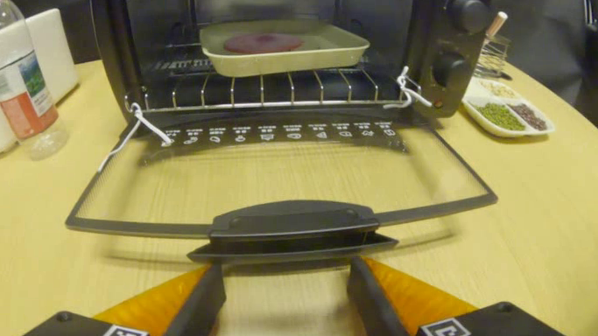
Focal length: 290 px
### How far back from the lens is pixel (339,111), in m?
0.268

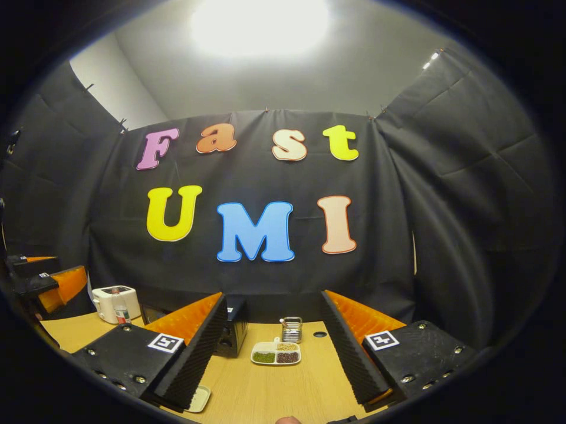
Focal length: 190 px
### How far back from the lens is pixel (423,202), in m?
0.769

